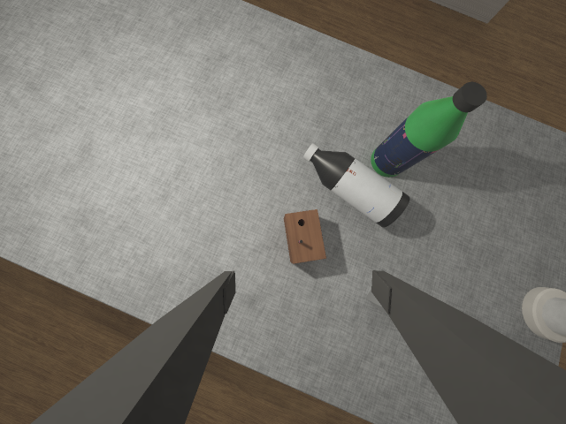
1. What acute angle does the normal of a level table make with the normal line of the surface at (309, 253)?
0°
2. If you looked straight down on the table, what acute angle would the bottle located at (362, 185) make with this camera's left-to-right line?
36°
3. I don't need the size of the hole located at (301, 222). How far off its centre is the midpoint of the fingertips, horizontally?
6.9 centimetres
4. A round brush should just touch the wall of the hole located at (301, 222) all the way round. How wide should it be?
1.1 centimetres
